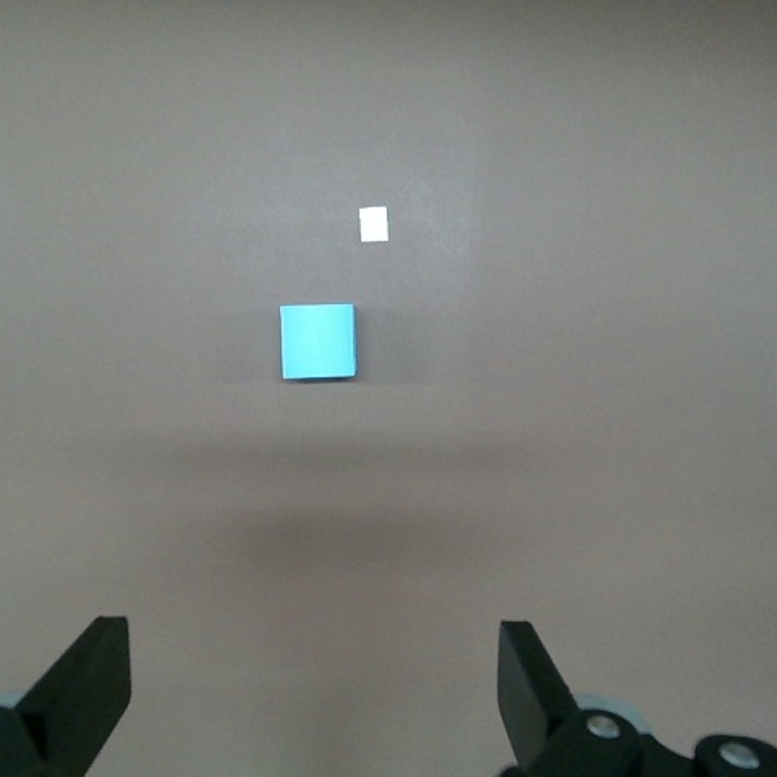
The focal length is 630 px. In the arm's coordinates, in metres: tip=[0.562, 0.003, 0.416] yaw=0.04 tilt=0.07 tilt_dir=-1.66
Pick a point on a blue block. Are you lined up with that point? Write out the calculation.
Blue block: at (316, 340)
Where the gripper would land: (349, 391)
Offset right in the picture ≈ -0.026 m
Offset up in the picture ≈ 0.052 m
Picture right, in the arm's axes = (cos(yaw), sin(yaw)) = (cos(0.04), sin(0.04)) = (0.999, 0.040)
Picture up, in the arm's axes = (-sin(yaw), cos(yaw)) = (-0.040, 0.999)
Move = offset right × picture right + offset up × picture up = -0.026 × (0.999, 0.040) + 0.052 × (-0.040, 0.999) = (-0.028, 0.051) m
Goal = tip + move = (0.562, 0.003) + (-0.028, 0.051) = (0.534, 0.054) m
Distance to move = √((-0.028)² + 0.051²) = 0.058 m
Lined up (within 0.02 m)? 0.058 ≥ 0.02, so no
